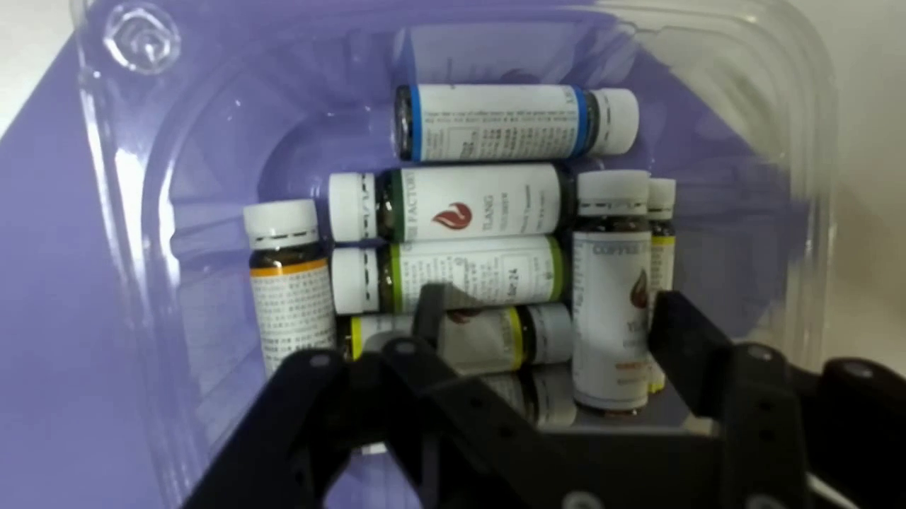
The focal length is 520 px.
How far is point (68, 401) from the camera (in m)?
0.178
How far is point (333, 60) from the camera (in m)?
0.174
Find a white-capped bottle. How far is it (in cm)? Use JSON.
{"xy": [611, 234], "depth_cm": 16.5}
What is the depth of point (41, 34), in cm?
16.0
